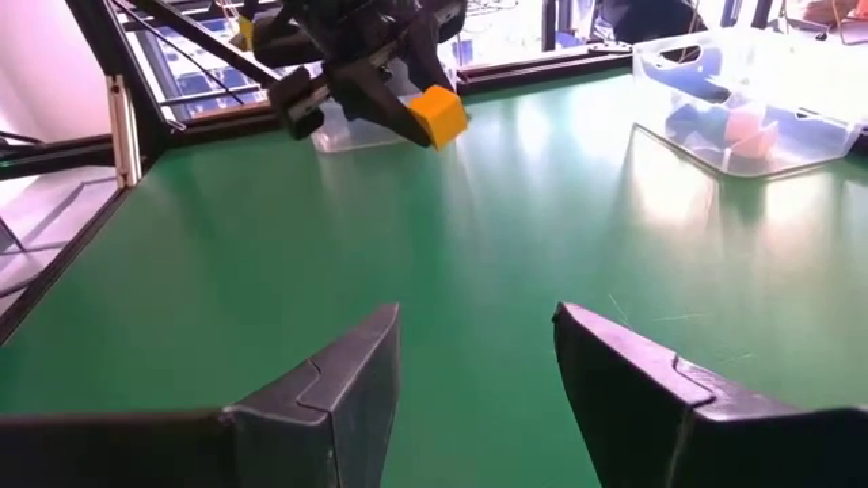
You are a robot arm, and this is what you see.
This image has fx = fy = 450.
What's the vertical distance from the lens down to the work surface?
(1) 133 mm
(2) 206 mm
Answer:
2
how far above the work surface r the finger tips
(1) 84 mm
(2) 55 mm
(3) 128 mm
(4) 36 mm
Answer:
3
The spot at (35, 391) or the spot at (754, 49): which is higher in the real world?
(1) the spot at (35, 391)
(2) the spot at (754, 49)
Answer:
2
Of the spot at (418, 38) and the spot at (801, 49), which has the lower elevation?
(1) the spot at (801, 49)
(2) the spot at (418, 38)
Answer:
1
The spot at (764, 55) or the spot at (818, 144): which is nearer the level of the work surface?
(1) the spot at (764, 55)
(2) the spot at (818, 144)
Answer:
2
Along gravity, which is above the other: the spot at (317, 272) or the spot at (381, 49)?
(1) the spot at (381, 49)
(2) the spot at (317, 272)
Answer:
1
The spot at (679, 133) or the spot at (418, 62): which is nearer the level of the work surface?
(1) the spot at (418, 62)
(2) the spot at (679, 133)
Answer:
2
